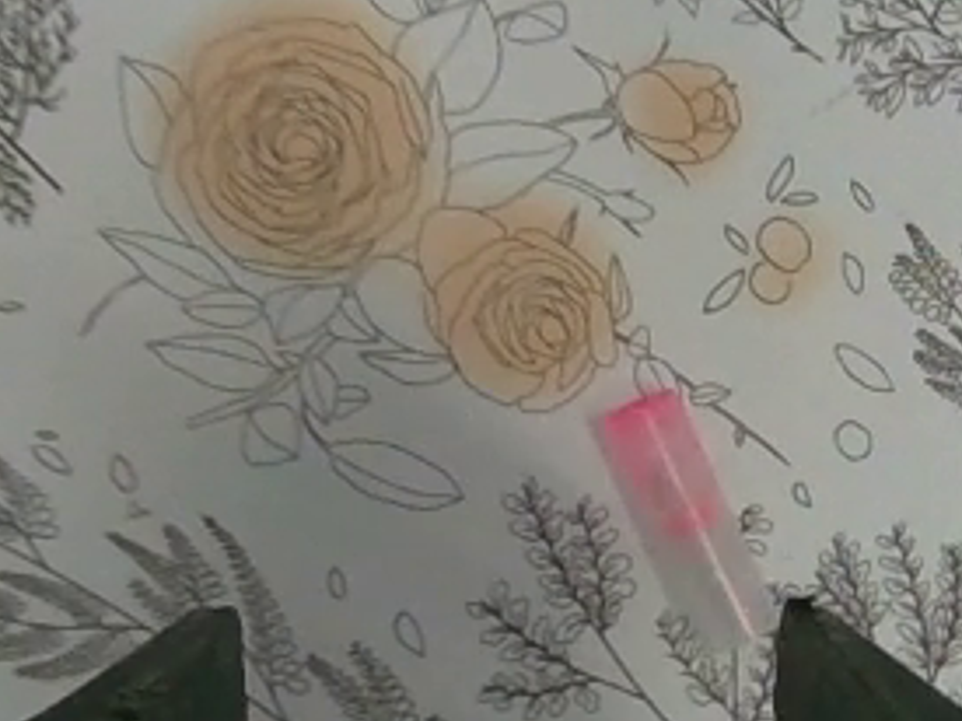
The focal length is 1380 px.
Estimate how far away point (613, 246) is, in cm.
20.8
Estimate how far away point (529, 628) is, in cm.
20.7
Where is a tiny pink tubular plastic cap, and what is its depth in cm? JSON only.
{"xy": [687, 533], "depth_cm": 21.1}
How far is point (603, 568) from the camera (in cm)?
20.9
